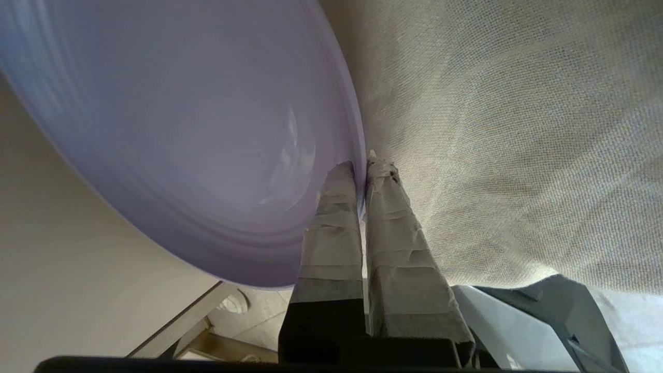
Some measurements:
Input: Is the plate at (181,130) or the point at (516,245) the nearer one?
(A) the plate at (181,130) (B) the point at (516,245)
Output: (B)
Input: Work out how far the point at (613,175) is from the camera's viewpoint.
(A) 0.22 meters (B) 0.45 meters (C) 0.11 meters
Output: (C)
Input: Which has the lower depth value, the point at (77,41) or the point at (523,230)?
(A) the point at (523,230) (B) the point at (77,41)
Output: (A)
Input: If you stretched a string from the point at (373,113) straight to the point at (613,175), how long would it be?
(A) 0.09 meters (B) 0.18 meters (C) 0.04 meters (D) 0.02 meters
Output: (A)
Input: whats closer to the camera the point at (120,334) or the point at (373,113)
(A) the point at (120,334) (B) the point at (373,113)
Output: (B)
Input: depth of the point at (406,67)
(A) 0.08 meters (B) 0.13 meters
Output: (B)
Input: How distant is the point at (406,67) from the plate at (181,130)?
(A) 0.14 meters (B) 0.34 meters (C) 0.52 meters (D) 0.22 meters
Output: (A)
Input: Please determine how far apart the point at (120,334) and the point at (77,41) are.
(A) 0.33 meters (B) 0.19 meters (C) 0.57 meters
Output: (B)
